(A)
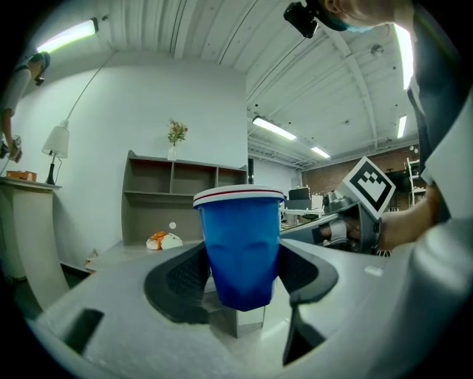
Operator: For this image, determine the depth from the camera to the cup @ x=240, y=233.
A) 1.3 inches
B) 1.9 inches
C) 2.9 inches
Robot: C
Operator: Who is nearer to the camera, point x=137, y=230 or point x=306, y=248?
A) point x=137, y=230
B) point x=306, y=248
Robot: B
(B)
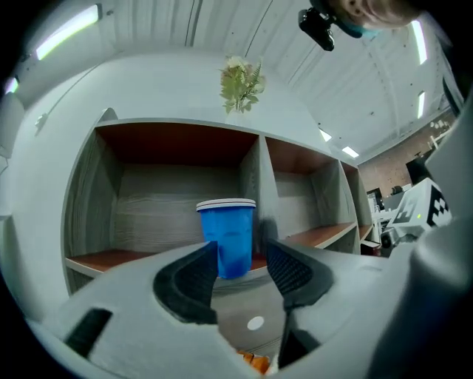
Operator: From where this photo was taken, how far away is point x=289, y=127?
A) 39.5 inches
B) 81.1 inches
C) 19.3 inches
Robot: C
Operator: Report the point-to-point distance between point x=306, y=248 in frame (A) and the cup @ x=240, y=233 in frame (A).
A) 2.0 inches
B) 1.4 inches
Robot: A
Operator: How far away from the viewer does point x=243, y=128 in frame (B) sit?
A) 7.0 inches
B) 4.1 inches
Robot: A
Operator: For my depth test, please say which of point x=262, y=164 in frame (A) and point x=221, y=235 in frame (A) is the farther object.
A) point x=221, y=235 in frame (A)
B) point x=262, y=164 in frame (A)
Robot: B
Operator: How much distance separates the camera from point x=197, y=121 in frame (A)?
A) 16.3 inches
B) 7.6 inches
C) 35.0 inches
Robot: C
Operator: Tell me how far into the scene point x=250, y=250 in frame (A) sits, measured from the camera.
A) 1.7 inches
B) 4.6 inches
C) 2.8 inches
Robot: C
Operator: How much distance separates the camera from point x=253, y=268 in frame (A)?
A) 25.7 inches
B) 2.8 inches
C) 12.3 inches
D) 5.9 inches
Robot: B
